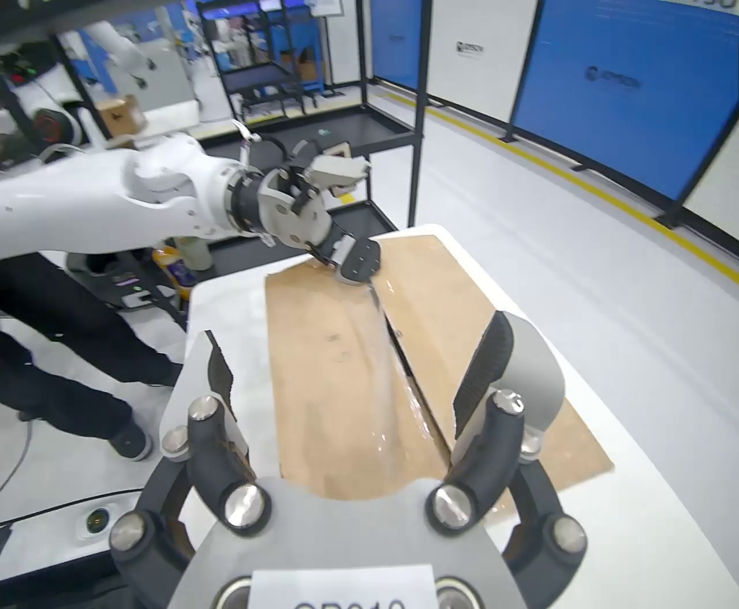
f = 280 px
Of the pair the point at (243,87) and the point at (484,123), the one farther out is the point at (484,123).
Between the point at (121,230) and the point at (120,345), the distance is 0.6 meters.
In the real scene, the point at (616,94) and the point at (484,123) are separated by 1.2 meters, point to point.
